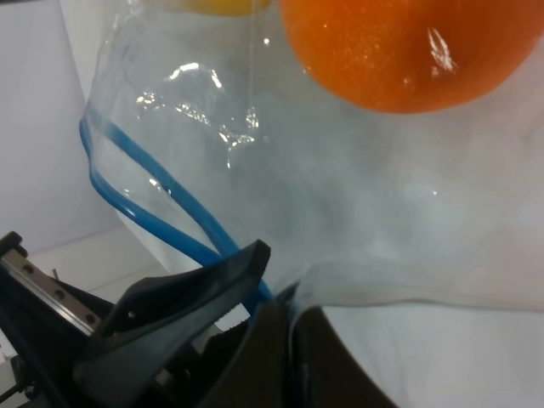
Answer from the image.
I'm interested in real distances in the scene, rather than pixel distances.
Input: From pixel x=524, y=347, how far is pixel x=500, y=116?
Output: 97 mm
Input: What is the depth value of pixel x=452, y=125?
Output: 197 mm
Input: What is the distance between the camera and pixel x=131, y=267?
Output: 1392 mm
Input: For this image, determine the depth of pixel x=281, y=365.
Output: 90 mm
Input: How far is it from pixel x=281, y=365 over to pixel x=452, y=125?
Output: 138 mm
Input: the depth at pixel x=524, y=347?
Output: 212 mm
Input: What's the camera depth reading for pixel x=495, y=298?
Output: 210 mm
